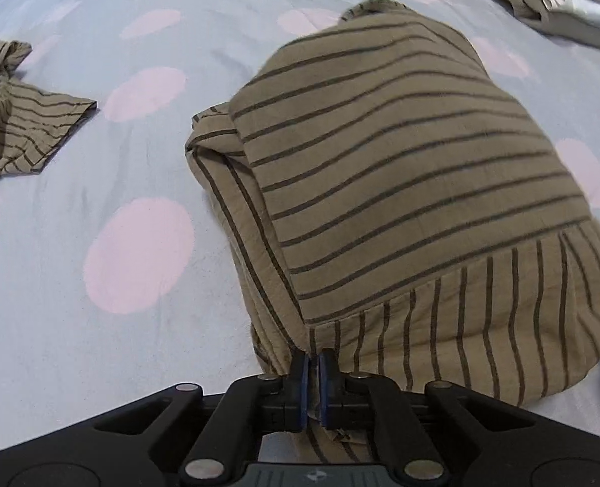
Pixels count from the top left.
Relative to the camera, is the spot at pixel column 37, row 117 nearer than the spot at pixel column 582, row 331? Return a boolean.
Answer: False
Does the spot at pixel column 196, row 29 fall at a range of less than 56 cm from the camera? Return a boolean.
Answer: True
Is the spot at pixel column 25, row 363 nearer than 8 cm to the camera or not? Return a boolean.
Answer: False
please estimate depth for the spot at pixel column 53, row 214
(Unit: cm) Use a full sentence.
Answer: Along the camera's viewing axis, the spot at pixel column 53, row 214 is 21.8 cm out.
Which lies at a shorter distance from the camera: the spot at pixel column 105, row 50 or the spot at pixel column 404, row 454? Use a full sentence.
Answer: In the comparison between the spot at pixel column 105, row 50 and the spot at pixel column 404, row 454, the closer to the camera is the spot at pixel column 404, row 454.
